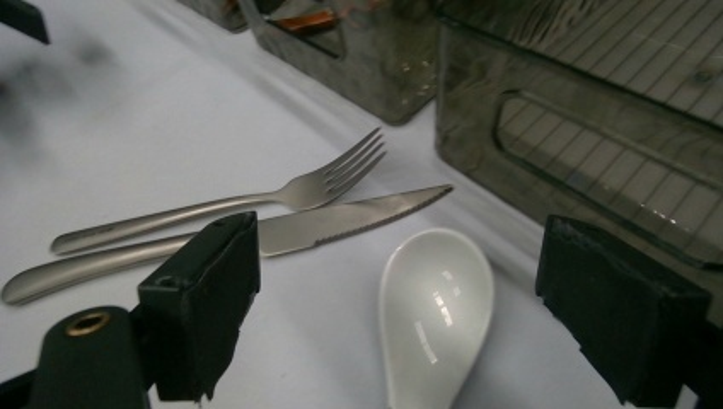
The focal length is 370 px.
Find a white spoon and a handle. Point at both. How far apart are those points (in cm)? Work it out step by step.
White spoon: at (437, 285), depth ≈ 14.2 cm
Handle: at (63, 273), depth ≈ 18.8 cm
Difference in the image plane ≈ 18.2 cm
Depth difference = 18.8 - 14.2 = 4.6 cm
Distance = √(difference in the image plane² + depth difference²) = √(18.2² + 4.6²) = 18.8 cm
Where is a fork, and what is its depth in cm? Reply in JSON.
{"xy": [314, 188], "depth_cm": 19.1}
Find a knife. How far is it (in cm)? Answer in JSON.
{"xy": [302, 230], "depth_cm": 17.8}
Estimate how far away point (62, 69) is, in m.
0.311
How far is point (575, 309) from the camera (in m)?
0.080
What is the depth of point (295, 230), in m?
0.178
